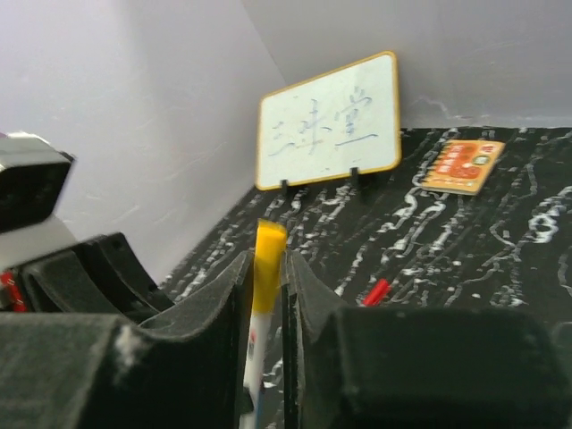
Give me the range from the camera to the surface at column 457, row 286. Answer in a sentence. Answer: In camera coordinates, the surface at column 457, row 286 has a depth of 39.0 cm.
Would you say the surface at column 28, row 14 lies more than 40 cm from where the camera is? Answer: yes
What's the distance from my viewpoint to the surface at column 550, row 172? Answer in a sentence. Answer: The camera sees the surface at column 550, row 172 at a depth of 43.0 cm.
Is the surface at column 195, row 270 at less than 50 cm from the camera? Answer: no
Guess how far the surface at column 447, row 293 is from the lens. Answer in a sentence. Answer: From the lens, the surface at column 447, row 293 is about 39.0 cm away.
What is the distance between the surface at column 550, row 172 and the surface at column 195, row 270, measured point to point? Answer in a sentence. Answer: The distance from the surface at column 550, row 172 to the surface at column 195, row 270 is 58.7 cm.
